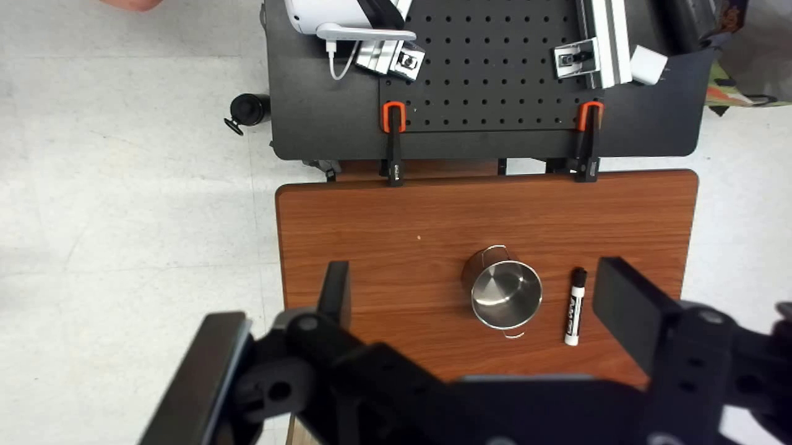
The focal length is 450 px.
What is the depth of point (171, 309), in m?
1.44
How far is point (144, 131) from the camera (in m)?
1.29
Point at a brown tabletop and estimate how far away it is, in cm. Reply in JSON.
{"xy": [383, 229], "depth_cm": 64.1}
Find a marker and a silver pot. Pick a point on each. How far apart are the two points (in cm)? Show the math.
Marker: pixel (575, 308), depth: about 69.2 cm
Silver pot: pixel (507, 296), depth: about 66.7 cm
Offset across the image: about 11.2 cm
Depth offset = 69.2 - 66.7 = 2.5 cm
Total distance = sqrt(offset across the image^2 + depth offset^2) = sqrt(11.2^2 + 2.5^2) = 11.5 cm
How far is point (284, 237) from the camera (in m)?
0.63
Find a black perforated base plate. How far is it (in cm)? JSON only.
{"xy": [482, 68], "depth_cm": 60.1}
